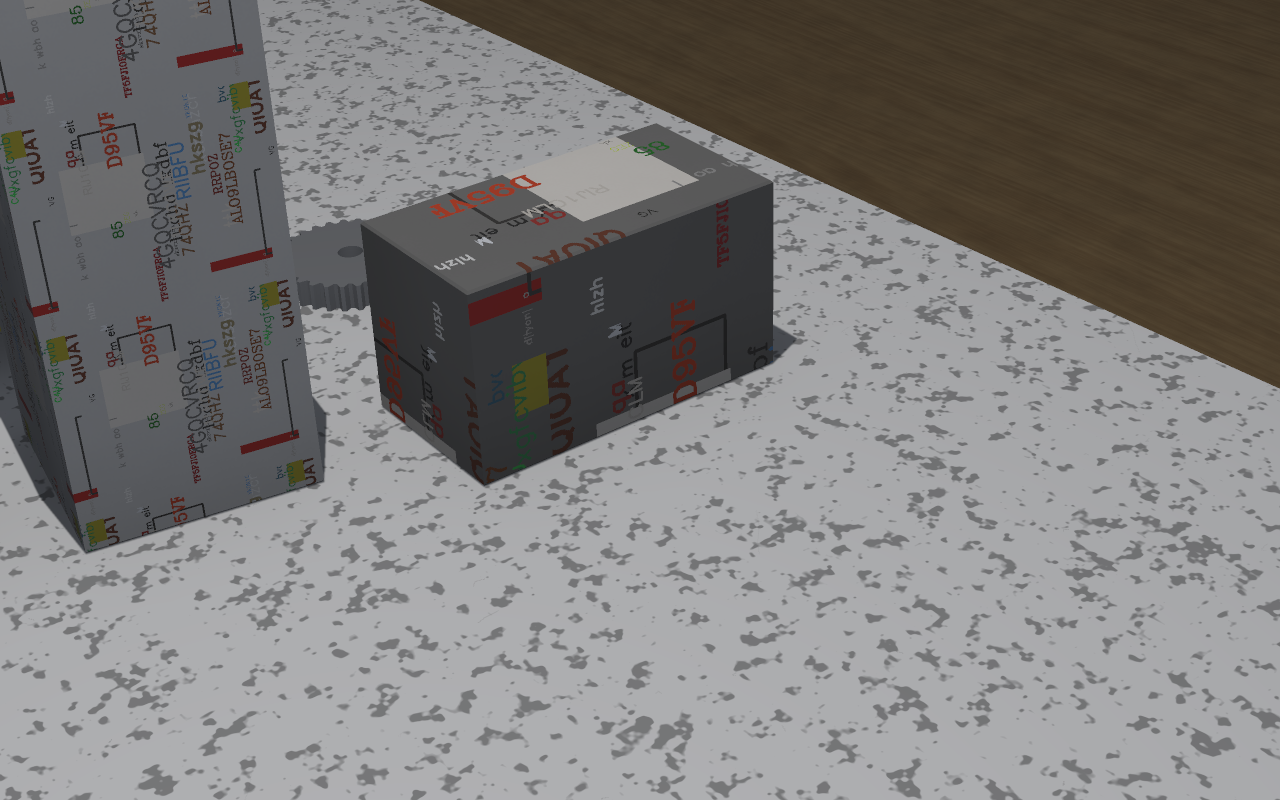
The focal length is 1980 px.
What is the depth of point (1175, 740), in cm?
50.2
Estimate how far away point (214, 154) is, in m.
0.548
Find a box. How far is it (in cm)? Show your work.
Pixel: (570, 297)
Endpoints: (377, 368), (772, 236)
Span in the image = √((772 - 377)² + (368 - 236)²) = 416 px
Real span ≈ 13.5 cm
Depth = focal length · real span / span in the image = 1980 · 13.5 / 416 = 64.3 cm
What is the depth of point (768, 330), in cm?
66.0
